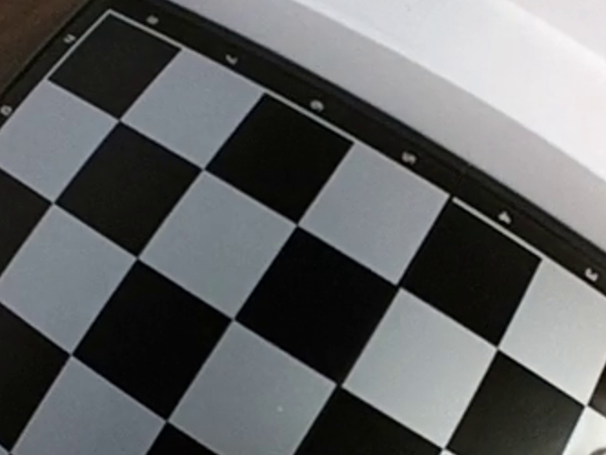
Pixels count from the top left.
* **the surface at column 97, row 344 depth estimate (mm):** 154
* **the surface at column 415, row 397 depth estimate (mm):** 153
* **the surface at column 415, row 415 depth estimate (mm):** 152
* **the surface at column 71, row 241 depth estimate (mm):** 164
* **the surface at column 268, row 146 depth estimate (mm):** 178
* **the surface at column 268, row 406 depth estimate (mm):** 151
